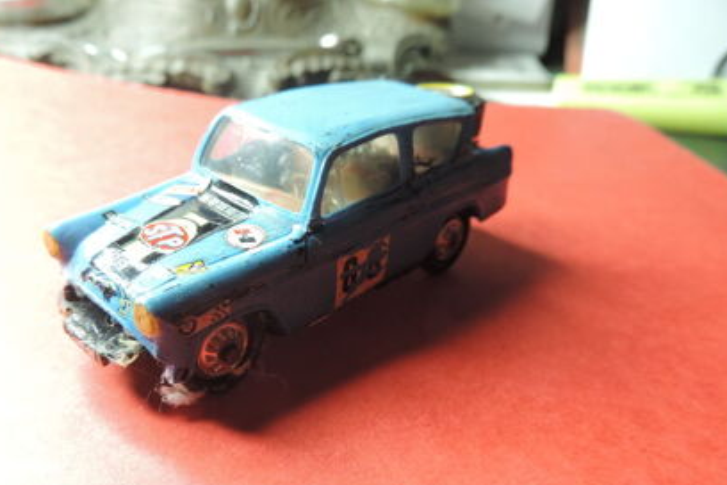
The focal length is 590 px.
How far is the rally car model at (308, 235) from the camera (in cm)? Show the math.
Edges: (64, 330), (484, 112)
Physical span ≈ 9.0 cm
Apparent span = √((484 - 64)² + (330 - 112)²) = 473 px
Depth = focal length · physical span / apparent span = 590 · 9.0 / 473 = 11.2 cm
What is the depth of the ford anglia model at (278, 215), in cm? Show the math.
Edges: (64, 330), (484, 106)
Physical span ≈ 9.1 cm
Apparent span = √((484 - 64)² + (330 - 106)²) = 476 px
Depth = focal length · physical span / apparent span = 590 · 9.1 / 476 = 11.3 cm
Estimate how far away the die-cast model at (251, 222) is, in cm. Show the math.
Edges: (64, 329), (482, 103)
Physical span ≈ 9.1 cm
Apparent span = √((482 - 64)² + (329 - 103)²) = 475 px
Depth = focal length · physical span / apparent span = 590 · 9.1 / 475 = 11.3 cm
